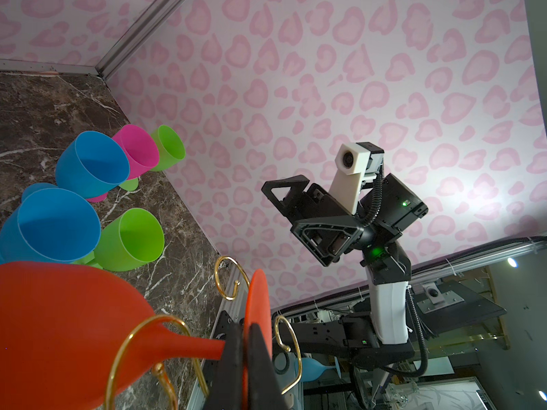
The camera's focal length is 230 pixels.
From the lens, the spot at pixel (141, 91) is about sixty-six centimetres away.
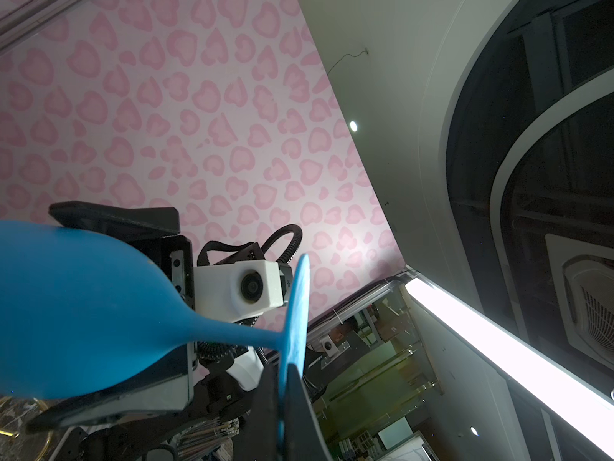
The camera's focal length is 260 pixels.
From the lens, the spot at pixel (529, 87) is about one hundred ninety-two centimetres away.
